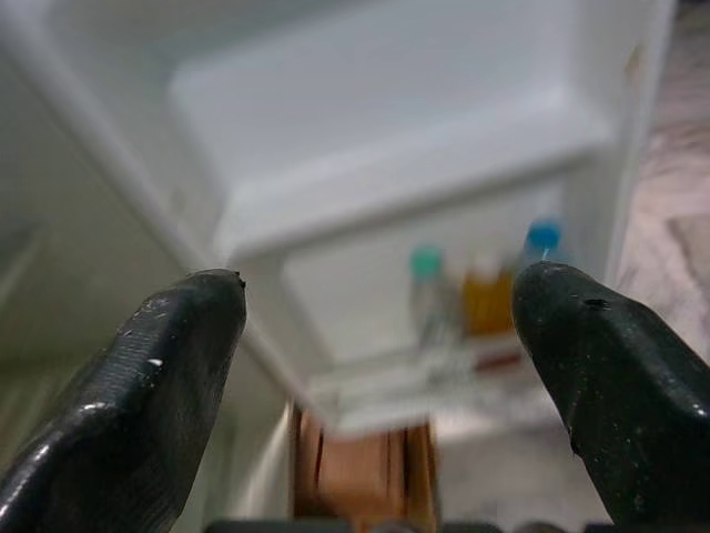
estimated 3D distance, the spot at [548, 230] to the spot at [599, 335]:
34.5 cm
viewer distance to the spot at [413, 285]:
45.4 cm
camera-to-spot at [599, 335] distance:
7.2 cm
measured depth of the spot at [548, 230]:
39.1 cm
